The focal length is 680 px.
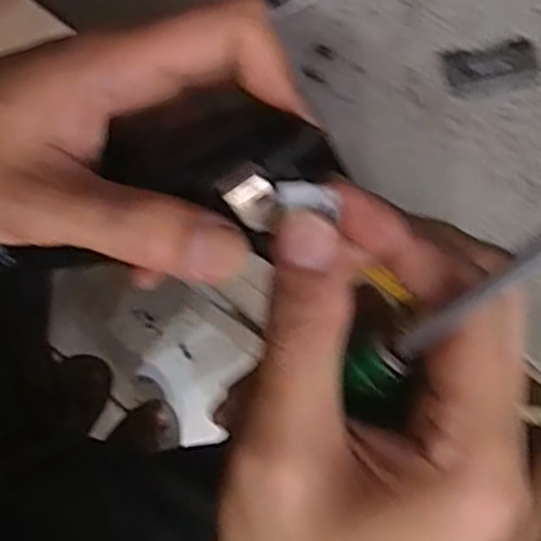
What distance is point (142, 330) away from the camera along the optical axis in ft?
3.734

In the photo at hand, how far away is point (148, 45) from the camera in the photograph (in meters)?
0.194

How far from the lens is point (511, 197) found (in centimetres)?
28.9

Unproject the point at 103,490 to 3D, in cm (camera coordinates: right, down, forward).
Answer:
(-11.9, 15.2, 48.7)

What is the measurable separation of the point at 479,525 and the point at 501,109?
0.581 feet

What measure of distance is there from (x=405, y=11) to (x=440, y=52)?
0.024m

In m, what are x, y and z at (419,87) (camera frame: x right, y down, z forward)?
(0.063, -0.079, 0.289)

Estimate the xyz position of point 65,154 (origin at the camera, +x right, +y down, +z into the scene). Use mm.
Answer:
(-64, -36, 203)

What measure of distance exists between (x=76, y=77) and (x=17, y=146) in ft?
0.093

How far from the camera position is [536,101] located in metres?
0.294

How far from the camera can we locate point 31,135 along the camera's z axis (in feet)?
0.650

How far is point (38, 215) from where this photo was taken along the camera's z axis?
0.198 metres

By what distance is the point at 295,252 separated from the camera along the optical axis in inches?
7.54

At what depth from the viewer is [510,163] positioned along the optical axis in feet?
0.953

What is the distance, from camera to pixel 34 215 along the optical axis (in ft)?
0.649

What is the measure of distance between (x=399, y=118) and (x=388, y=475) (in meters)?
0.158

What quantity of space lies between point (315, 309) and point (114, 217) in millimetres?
62

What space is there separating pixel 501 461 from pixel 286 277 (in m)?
0.069
